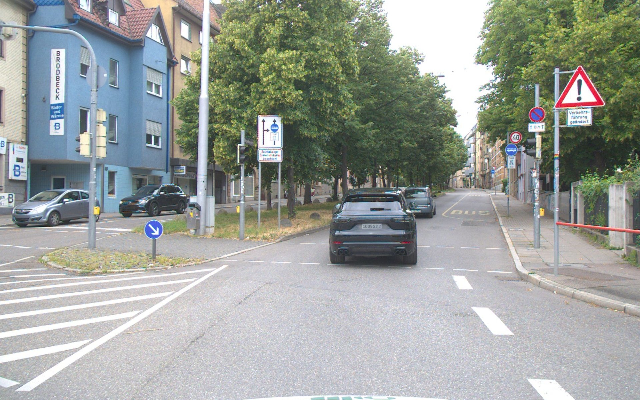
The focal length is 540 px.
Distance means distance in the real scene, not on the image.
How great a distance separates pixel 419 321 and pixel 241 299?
2.76m

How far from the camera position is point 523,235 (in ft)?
58.5

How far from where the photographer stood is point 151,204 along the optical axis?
28269 mm

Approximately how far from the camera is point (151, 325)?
6462mm

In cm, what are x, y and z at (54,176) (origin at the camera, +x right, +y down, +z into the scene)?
(-1625, -115, 3235)

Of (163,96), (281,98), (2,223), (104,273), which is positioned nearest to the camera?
(104,273)

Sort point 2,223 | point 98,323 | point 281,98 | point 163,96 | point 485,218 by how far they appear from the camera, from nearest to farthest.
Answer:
point 98,323
point 281,98
point 2,223
point 485,218
point 163,96

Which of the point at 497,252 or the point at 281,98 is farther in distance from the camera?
the point at 281,98

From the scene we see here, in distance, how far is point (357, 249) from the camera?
37.1ft

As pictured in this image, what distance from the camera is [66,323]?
6.54 metres

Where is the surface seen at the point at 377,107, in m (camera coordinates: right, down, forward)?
(2.75, -4.47, 28.43)

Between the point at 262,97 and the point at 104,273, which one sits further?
the point at 262,97

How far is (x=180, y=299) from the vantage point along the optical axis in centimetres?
800

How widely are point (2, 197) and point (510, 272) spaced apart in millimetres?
26086

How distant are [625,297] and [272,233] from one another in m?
12.0

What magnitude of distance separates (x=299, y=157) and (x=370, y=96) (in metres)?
9.65

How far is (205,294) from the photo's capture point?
8.45 m

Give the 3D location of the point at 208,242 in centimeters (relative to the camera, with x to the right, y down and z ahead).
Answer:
(-357, 134, 1650)

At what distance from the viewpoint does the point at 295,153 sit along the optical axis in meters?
21.5

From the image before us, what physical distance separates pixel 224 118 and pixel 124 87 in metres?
16.6

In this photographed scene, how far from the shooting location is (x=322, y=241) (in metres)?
17.2

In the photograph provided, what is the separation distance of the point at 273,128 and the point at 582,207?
1113 centimetres
